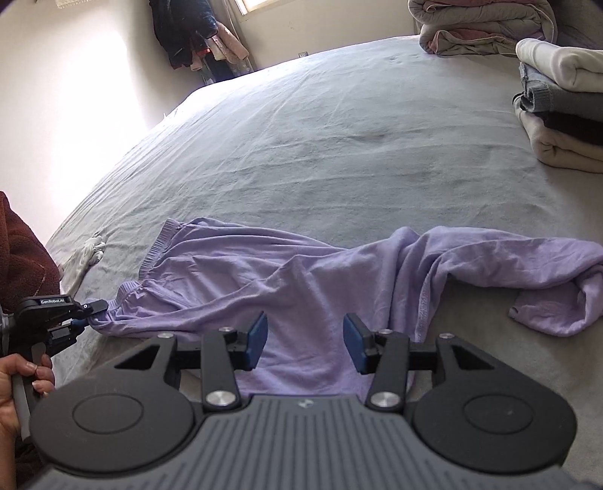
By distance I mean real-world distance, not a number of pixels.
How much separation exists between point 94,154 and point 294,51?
6.144 feet

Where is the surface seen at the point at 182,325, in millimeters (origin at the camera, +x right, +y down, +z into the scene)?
(-114, 71, 243)

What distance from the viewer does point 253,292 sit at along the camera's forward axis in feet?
0.759

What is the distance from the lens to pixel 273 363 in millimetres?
202

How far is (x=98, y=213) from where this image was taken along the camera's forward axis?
73.1cm

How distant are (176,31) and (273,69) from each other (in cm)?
137.4

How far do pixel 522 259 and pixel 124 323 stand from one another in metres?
0.426

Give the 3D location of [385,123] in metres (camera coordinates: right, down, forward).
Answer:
(0.138, -0.213, 0.425)

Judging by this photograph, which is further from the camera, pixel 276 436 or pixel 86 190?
pixel 86 190

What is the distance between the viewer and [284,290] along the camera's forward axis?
0.224 meters

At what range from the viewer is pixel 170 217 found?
18.62 inches

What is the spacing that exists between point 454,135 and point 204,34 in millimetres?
2391

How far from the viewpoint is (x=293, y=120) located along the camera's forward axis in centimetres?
57.0

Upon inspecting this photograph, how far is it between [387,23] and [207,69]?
65.79 inches

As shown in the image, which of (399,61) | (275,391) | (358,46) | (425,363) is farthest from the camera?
(358,46)

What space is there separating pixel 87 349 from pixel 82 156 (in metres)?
1.818

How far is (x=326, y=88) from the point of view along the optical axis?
674 millimetres

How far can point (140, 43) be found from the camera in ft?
5.340

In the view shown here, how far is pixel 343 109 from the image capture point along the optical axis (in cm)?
52.6

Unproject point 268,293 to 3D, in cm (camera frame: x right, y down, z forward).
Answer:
(-2.8, 3.5, 22.3)

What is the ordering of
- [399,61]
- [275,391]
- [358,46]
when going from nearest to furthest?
1. [275,391]
2. [399,61]
3. [358,46]

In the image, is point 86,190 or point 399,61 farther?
point 86,190
